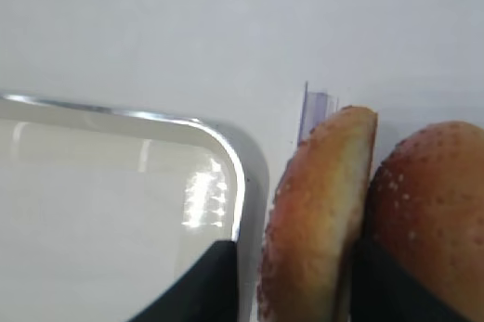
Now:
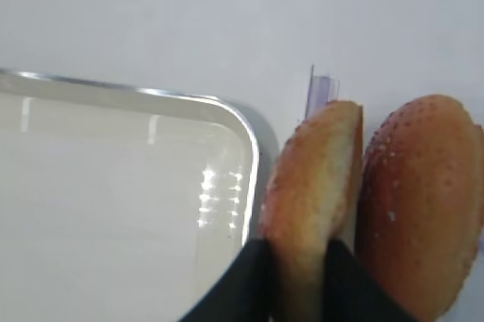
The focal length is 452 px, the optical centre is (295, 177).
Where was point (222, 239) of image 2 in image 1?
hidden
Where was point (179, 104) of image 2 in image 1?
[154, 125]
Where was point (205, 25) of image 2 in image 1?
[185, 33]
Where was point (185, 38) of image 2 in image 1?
[162, 48]
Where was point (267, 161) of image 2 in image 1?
[255, 187]
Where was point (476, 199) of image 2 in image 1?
out of view
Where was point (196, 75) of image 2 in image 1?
[175, 90]
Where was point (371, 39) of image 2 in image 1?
[374, 50]
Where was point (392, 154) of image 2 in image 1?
[406, 195]
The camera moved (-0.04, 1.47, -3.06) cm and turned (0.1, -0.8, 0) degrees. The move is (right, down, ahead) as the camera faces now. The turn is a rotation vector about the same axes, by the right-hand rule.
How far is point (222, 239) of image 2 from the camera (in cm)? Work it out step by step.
Match in image 1: hidden, so can't triangulate
Depth by eye ~ 24.7 cm
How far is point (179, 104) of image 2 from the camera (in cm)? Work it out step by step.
Match in image 1: (154, 125)
Lens distortion: small
With the camera's turn undone = (154, 125) rotated by (-0.1, 0.8, 0) degrees = (161, 126)
Parallax in y = 126 - 104 = 22 px
Pixels from centre = 126 - 177 = -51 px
Depth = (focal length * move down - pixels from centre * move ahead) / parallax = (452 * 1.47 - (-51) * (-3.06)) / 22 = (664.44 - 156.06) / 22 = 508.38 / 22 = 23.1 cm
